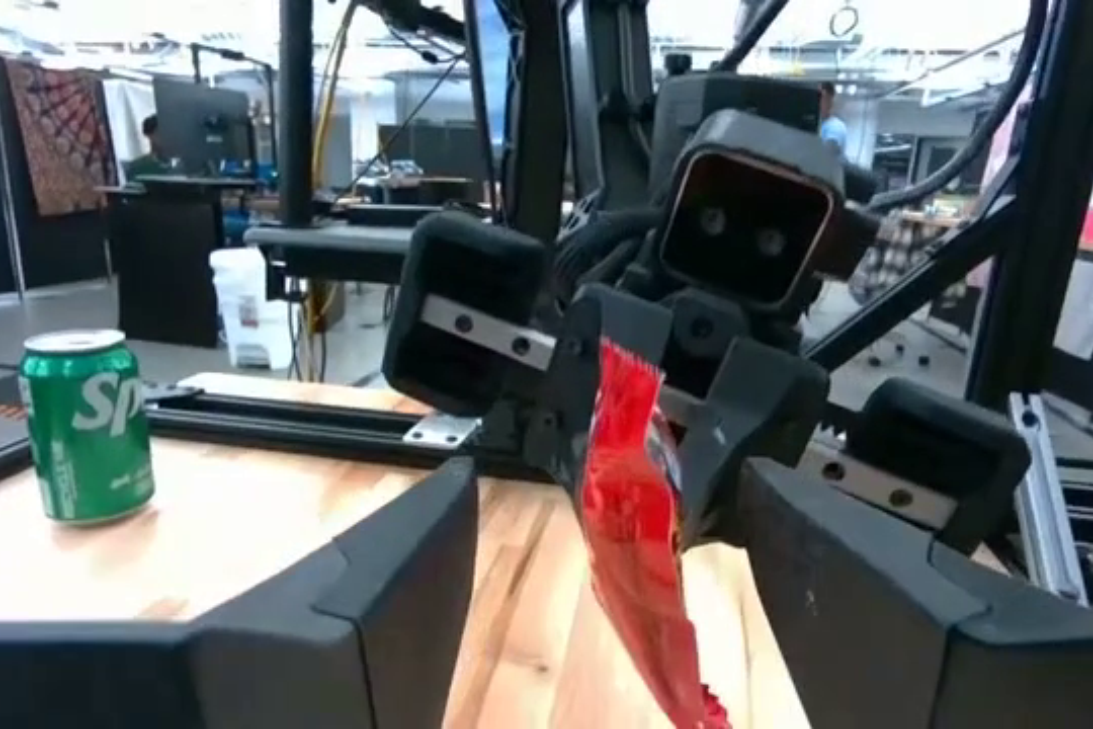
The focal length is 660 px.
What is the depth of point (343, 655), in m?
0.054
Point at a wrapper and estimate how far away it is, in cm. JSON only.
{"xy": [630, 493], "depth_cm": 10.2}
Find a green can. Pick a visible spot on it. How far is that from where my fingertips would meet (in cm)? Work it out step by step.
Where the fingertips would meet: pixel (613, 485), depth ≈ 11.0 cm
Green can: pixel (81, 383), depth ≈ 40.6 cm
Forward = object depth − fingertip depth = 40.6 − 11.0 = 29.6 cm
Right of the fingertips ≈ -30.4 cm
Down from the fingertips ≈ -1.1 cm
Straight-line distance = √(forward² + right² + down²) = √(29.6² + (-30.4)² + (-1.1)²) = 42.4 cm
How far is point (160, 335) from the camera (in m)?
3.858
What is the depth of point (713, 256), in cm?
20.4
